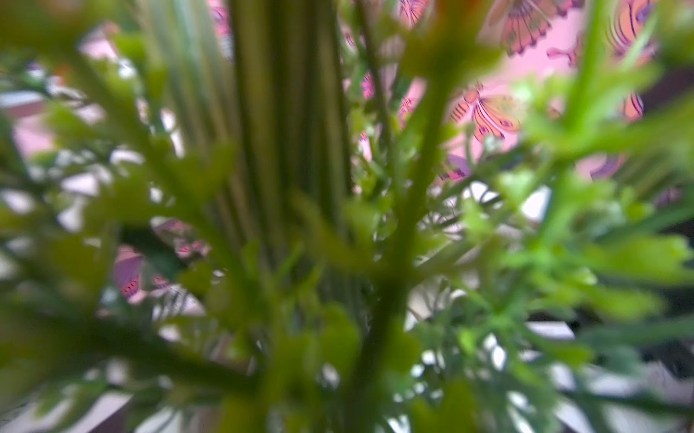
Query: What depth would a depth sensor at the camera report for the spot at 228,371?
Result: 2.6in
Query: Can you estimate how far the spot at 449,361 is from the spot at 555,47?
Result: 24.3in
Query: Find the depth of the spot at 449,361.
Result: 3.2in
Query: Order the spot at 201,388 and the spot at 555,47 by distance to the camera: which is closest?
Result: The spot at 201,388
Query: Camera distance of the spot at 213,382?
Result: 2.5in
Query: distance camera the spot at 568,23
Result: 17.3in
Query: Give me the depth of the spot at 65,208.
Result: 2.4in
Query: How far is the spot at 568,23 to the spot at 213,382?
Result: 27.2in
